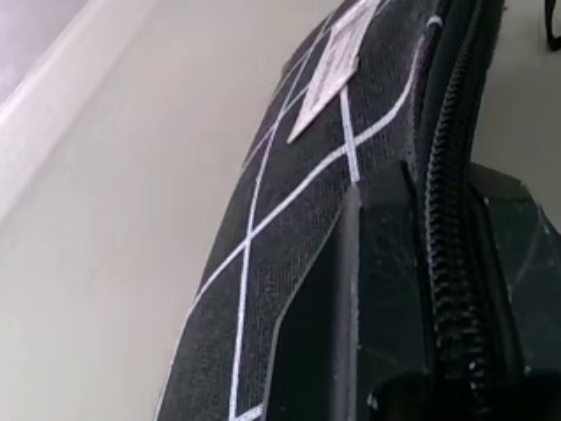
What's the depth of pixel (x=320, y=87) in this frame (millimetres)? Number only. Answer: 158
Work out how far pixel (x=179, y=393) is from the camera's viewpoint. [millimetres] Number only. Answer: 138
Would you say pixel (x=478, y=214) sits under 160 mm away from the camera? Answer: yes
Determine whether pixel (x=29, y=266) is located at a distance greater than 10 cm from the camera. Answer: yes
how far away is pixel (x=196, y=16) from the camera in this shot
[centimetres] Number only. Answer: 33.9
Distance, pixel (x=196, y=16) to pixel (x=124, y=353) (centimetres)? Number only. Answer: 19.8
